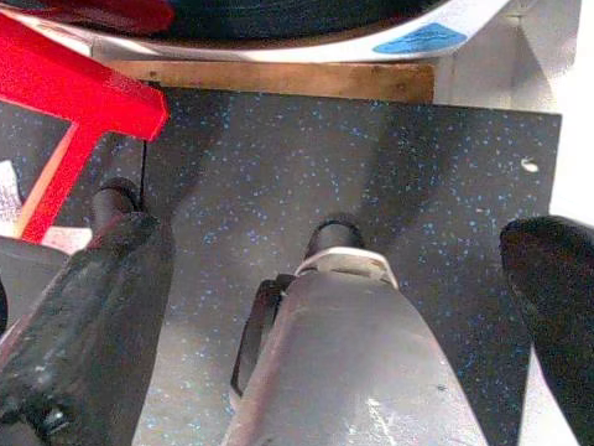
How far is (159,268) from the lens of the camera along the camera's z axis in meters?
0.083

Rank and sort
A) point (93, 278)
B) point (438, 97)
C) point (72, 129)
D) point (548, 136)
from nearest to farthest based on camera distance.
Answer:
point (93, 278)
point (72, 129)
point (548, 136)
point (438, 97)

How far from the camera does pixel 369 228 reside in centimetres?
61.8

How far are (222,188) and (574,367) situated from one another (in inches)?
22.32

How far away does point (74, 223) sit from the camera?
2.145 ft

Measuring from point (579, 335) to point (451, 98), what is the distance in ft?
2.497

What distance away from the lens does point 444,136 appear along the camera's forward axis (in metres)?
0.609

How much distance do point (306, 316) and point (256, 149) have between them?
0.469m

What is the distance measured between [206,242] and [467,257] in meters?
0.320

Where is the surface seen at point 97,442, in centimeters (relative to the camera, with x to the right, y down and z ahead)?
(-2.5, 2.7, 6.0)

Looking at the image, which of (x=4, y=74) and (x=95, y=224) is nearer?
(x=4, y=74)

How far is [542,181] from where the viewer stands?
0.605 m

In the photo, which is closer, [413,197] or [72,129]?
[72,129]

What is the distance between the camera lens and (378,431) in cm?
11.3

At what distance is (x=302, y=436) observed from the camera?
4.35 inches

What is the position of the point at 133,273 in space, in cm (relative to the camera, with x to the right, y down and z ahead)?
(-2.4, 0.7, 7.1)

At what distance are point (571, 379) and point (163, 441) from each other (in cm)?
67.2

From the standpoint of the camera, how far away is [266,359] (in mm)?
153

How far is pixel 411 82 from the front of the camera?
67.1 centimetres

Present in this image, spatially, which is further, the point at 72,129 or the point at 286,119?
the point at 286,119

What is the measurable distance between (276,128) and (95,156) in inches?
9.52

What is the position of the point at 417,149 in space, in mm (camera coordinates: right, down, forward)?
(144, -88, 611)

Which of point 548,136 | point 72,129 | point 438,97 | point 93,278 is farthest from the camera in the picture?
point 438,97
